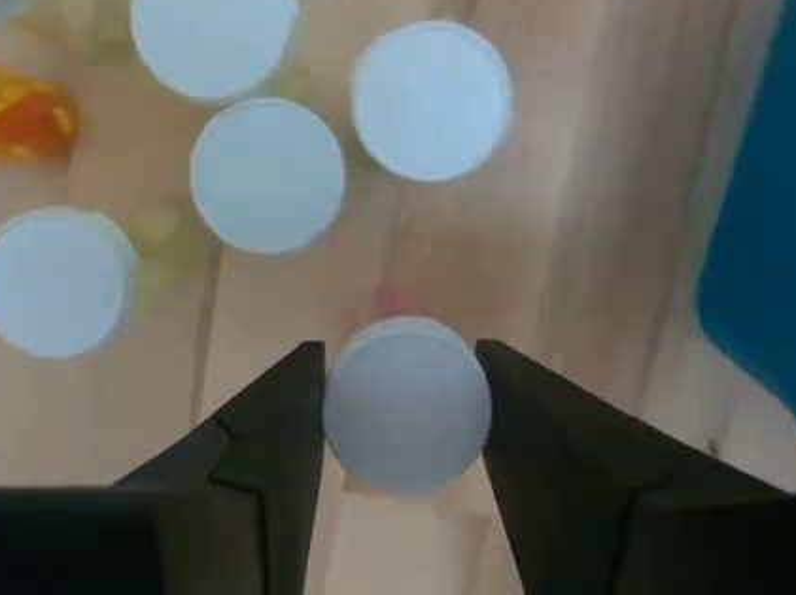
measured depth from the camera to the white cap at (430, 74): 101 mm
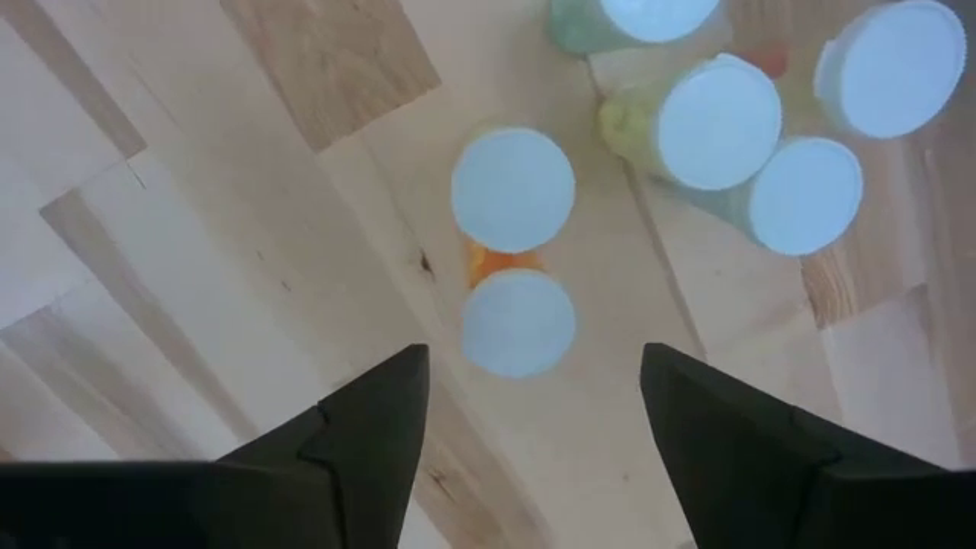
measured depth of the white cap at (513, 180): 103 mm
